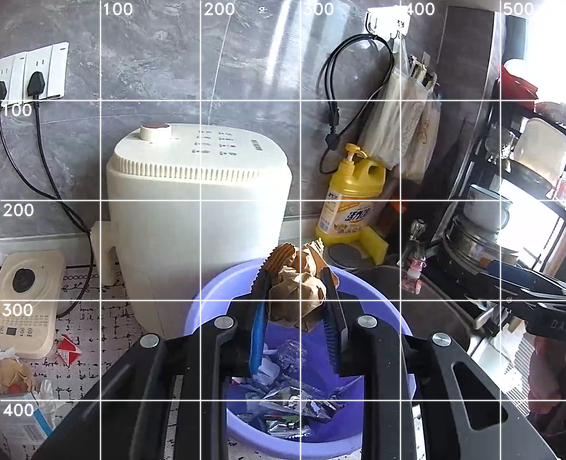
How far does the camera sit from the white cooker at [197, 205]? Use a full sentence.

From the viewpoint of this photo, the white cooker at [197, 205] is 7.8 in away.

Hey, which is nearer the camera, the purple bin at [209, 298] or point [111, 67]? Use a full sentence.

Weighing the purple bin at [209, 298] against point [111, 67] for camera distance, the nearer is the purple bin at [209, 298].

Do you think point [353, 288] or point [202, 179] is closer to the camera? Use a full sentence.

The nearer to the camera, of point [353, 288] and point [202, 179], is point [202, 179].

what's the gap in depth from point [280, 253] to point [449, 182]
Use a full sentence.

From the camera, point [449, 182] is more distant than point [280, 253] by 16.4 in.

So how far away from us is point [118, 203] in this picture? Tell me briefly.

The distance between the lens and point [118, 203] is 7.5 in.

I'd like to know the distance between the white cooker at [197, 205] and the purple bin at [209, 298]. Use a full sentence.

The Euclidean distance from the white cooker at [197, 205] to the purple bin at [209, 298] measures 3.1 in.

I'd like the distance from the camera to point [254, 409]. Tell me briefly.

The picture puts point [254, 409] at a depth of 8.5 in.

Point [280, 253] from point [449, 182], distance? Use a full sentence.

In the real scene, point [280, 253] and point [449, 182] are separated by 24.4 in, point to point.

